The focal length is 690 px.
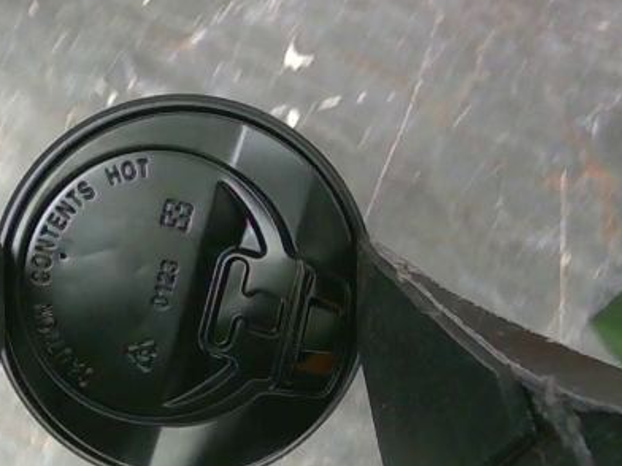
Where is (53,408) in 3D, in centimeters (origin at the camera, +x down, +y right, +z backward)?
(3.7, -5.4, -13.8)

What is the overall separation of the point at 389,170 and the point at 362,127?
0.067 feet

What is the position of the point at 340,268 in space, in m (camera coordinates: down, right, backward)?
(0.007, 0.006, -0.151)

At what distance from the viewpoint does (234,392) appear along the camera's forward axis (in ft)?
0.474

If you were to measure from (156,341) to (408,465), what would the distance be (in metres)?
0.055

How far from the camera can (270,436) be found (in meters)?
0.147

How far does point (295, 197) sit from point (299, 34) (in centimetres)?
14.8

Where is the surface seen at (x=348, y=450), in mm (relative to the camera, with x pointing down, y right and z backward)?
(85, 13, -284)

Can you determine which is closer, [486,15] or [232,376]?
[232,376]

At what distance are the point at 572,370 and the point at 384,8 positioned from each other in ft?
0.747

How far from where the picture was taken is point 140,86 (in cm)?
26.1

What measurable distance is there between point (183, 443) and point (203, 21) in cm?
18.0

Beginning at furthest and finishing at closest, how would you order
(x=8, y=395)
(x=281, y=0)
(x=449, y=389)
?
(x=281, y=0), (x=8, y=395), (x=449, y=389)

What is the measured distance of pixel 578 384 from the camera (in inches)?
3.23

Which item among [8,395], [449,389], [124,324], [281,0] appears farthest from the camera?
[281,0]

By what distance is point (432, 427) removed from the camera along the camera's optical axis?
0.107 meters

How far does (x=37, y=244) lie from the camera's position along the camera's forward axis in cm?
13.9

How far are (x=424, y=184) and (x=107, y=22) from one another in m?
0.144

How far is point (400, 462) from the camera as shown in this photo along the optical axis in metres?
0.123

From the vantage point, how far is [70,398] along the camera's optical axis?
0.139 metres

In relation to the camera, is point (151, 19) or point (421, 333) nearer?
point (421, 333)

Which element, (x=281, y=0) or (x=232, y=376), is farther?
(x=281, y=0)

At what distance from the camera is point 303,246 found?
149 mm
